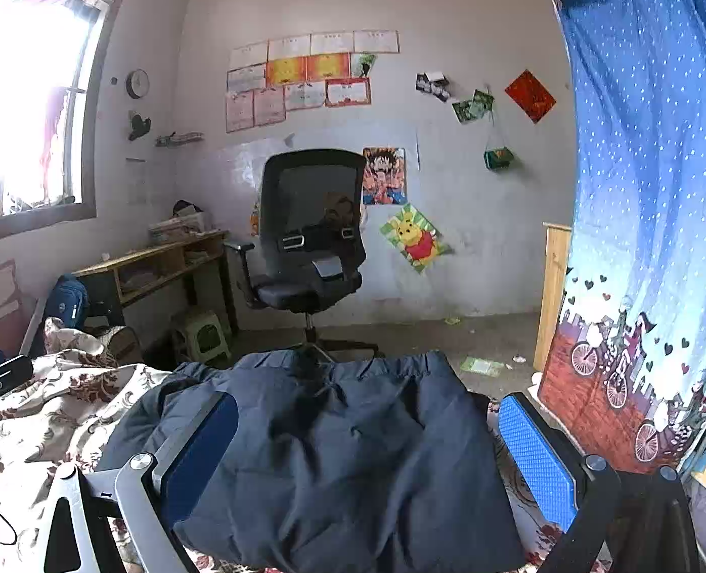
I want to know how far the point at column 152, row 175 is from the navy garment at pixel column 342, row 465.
Approximately 80.9 inches.

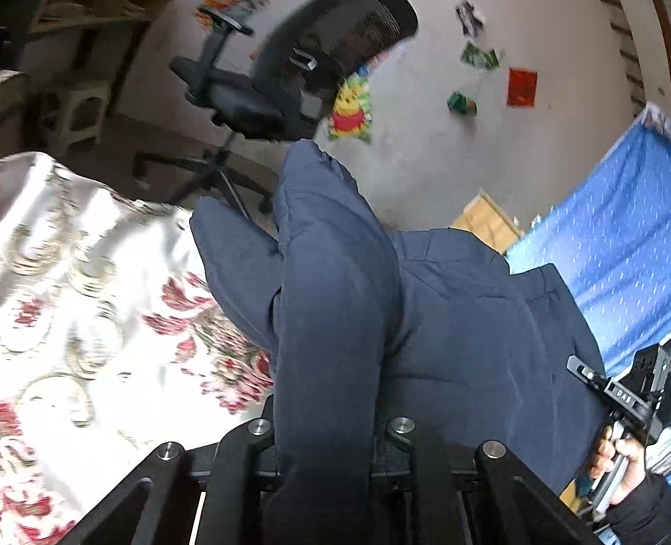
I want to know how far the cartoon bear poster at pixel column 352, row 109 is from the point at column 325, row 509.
Approximately 73.7 inches.

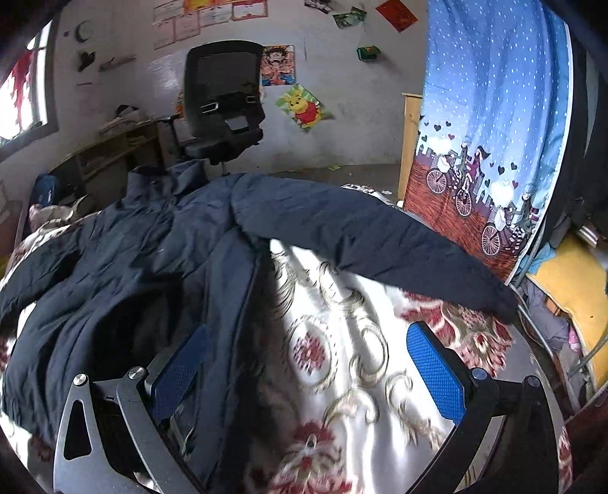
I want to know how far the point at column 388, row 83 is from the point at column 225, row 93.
Approximately 59.3 inches.

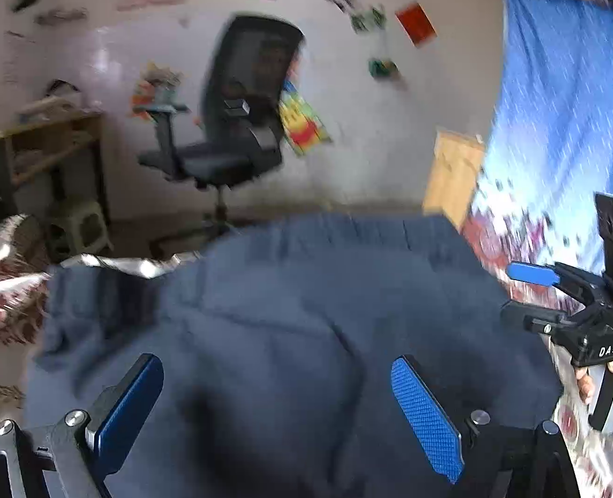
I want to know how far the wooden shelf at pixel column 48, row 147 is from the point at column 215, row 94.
Approximately 24.8 inches.

